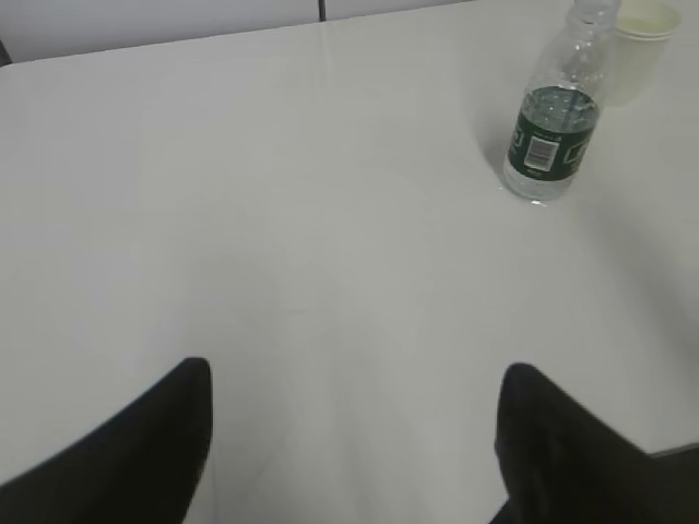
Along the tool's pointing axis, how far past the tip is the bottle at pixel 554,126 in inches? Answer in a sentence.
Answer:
In the pointing direction, the distance still to close between the jaws and the bottle at pixel 554,126 is 12.8 inches.
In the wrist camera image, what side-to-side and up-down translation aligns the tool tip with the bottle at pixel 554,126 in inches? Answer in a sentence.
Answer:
To point right at the bottle at pixel 554,126, I need to shift 6.1 inches to the right and 0.3 inches up.
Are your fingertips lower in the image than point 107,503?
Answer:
No.
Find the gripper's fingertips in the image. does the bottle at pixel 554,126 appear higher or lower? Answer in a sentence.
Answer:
The bottle at pixel 554,126 is higher in the image.
